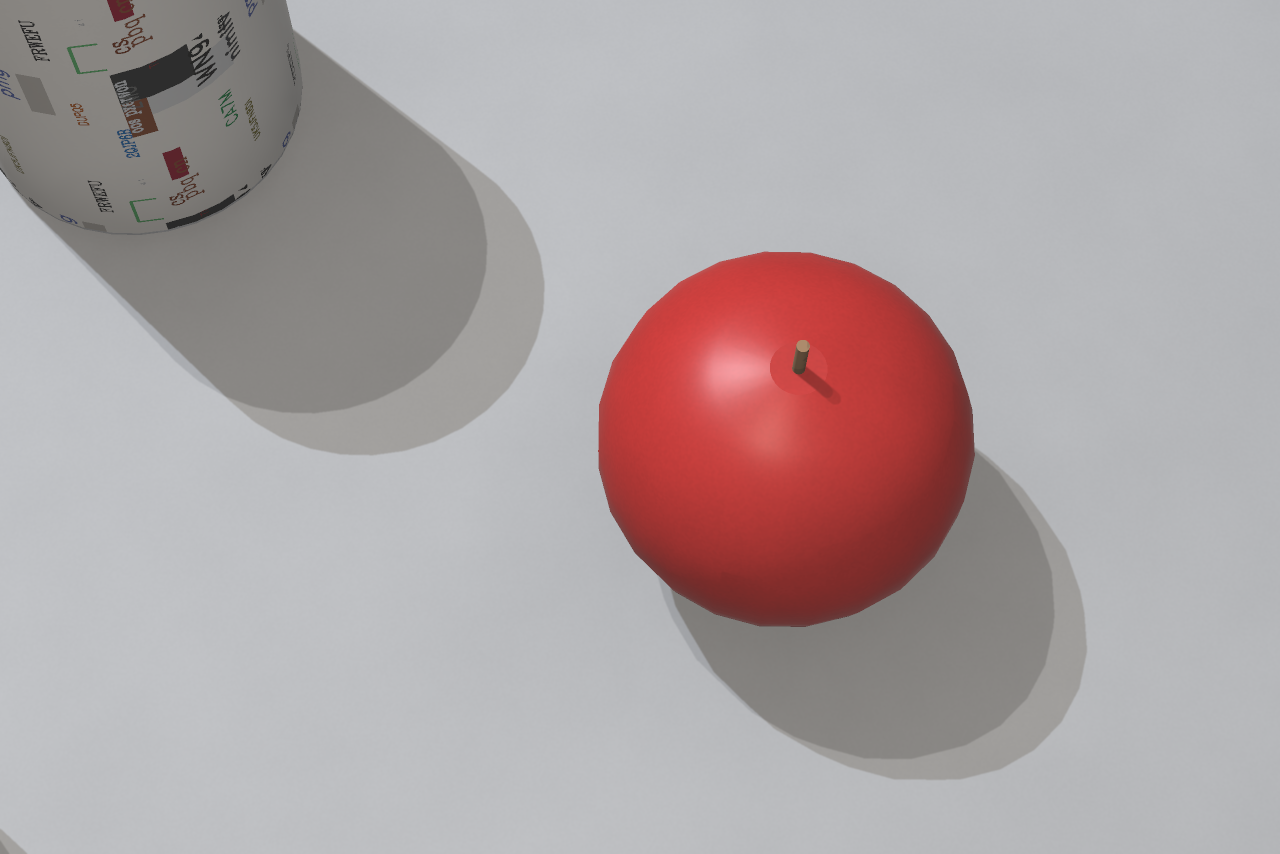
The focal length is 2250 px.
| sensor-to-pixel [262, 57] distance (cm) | 48.3 |
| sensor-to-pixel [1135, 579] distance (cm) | 48.6 |
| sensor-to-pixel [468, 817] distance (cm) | 46.4 |
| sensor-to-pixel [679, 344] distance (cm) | 43.5 |
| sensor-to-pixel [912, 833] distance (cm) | 46.4 |
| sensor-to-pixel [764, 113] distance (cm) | 52.9 |
